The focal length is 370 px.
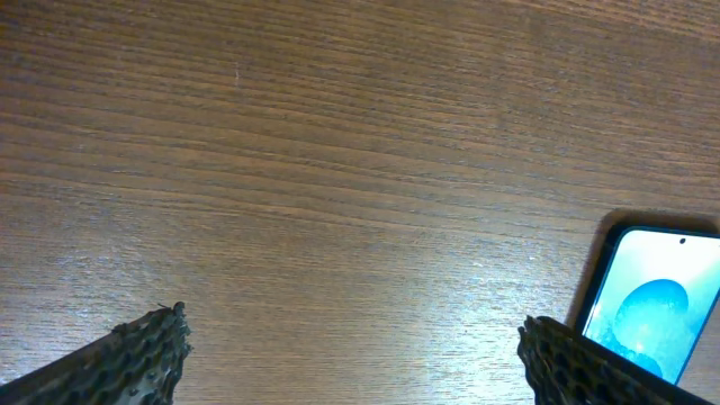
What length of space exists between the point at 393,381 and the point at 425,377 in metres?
0.019

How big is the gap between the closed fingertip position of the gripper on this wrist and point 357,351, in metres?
0.112

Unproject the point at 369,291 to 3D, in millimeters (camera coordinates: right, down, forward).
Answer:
(4, 46, 189)

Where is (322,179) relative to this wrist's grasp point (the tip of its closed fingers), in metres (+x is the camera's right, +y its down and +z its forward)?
(-0.017, -0.045, 0.074)

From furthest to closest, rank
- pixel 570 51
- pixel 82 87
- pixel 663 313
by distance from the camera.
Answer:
pixel 663 313 → pixel 570 51 → pixel 82 87

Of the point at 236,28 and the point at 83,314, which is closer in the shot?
the point at 236,28

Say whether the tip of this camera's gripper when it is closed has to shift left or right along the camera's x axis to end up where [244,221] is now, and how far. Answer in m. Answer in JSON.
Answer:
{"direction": "left", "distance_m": 0.053}

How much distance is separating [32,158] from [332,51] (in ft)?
0.433

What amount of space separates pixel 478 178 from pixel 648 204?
0.334 ft

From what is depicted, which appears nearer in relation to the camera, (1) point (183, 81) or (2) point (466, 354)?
(1) point (183, 81)

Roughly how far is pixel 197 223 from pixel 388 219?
0.089m

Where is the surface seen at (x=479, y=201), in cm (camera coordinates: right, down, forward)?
(6.0, -0.1, 18.3)

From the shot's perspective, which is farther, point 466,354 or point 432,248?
point 466,354

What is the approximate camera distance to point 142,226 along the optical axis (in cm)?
16.3

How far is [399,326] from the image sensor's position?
0.197 meters

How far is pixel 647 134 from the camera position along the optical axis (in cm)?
18.6

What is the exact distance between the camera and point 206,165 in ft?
0.525

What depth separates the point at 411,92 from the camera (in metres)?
0.164

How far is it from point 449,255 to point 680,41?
15.2 cm

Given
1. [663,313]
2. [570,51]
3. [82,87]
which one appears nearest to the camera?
[82,87]

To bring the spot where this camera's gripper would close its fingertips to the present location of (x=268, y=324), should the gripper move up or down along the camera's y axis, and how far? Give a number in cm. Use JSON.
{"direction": "down", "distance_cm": 2.8}

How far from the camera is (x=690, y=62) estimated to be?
17.8 centimetres

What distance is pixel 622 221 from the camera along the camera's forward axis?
19.8 cm

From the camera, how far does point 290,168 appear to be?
16.6cm

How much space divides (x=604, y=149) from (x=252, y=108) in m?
0.174

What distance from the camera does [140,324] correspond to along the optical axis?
0.262ft

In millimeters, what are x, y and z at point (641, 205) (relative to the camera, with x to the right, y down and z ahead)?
(153, 1, 197)
